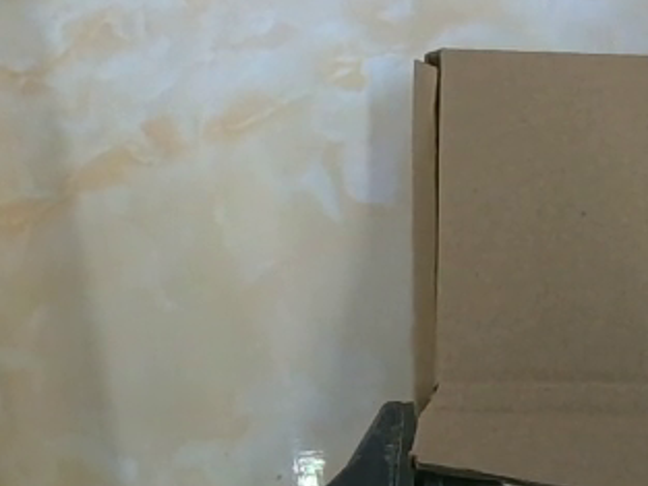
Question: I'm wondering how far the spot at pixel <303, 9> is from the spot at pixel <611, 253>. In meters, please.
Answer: approx. 0.107m

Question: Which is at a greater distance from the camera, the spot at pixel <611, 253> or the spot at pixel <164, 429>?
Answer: the spot at pixel <164, 429>

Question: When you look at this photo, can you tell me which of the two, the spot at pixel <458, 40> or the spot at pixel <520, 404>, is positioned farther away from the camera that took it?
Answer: the spot at pixel <458, 40>

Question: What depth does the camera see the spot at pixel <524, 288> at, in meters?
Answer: approx. 0.132m

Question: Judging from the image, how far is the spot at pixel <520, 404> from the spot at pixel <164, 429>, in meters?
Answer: approx. 0.093m

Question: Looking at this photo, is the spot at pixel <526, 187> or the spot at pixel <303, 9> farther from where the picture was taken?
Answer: the spot at pixel <303, 9>

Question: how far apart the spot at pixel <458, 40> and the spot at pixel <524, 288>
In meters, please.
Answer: approx. 0.089m

